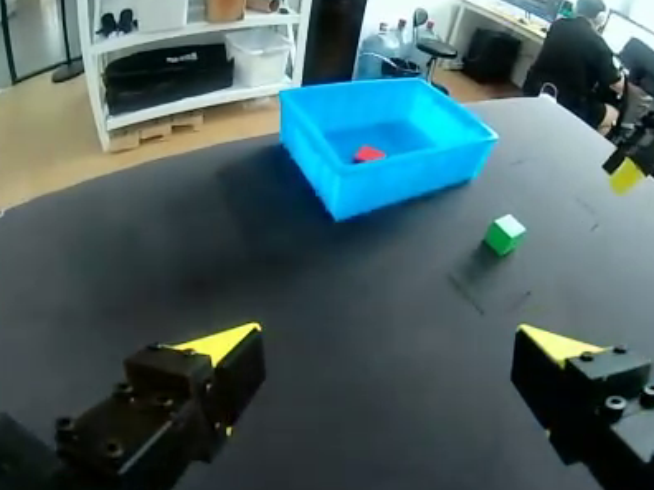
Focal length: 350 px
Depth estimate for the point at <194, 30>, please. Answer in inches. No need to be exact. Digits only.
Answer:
48
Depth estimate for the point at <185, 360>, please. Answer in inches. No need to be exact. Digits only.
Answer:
3
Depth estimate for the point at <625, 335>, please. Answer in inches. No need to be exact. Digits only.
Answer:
11
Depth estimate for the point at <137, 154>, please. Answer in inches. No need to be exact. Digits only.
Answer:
58
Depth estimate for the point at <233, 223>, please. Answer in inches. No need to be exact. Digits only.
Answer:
13
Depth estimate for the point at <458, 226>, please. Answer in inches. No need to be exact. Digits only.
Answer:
14
